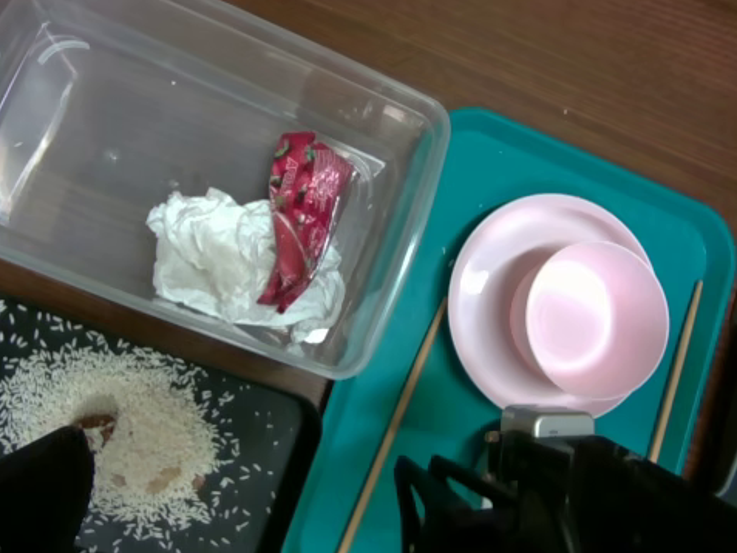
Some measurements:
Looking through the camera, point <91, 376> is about 0.352 m away.
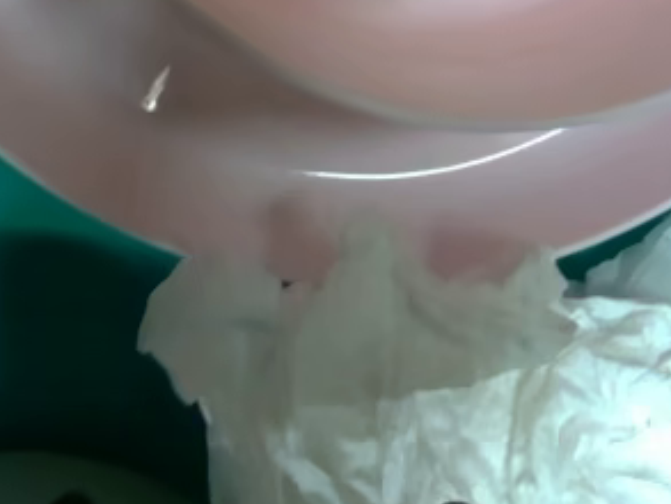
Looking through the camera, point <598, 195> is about 0.130 m away.
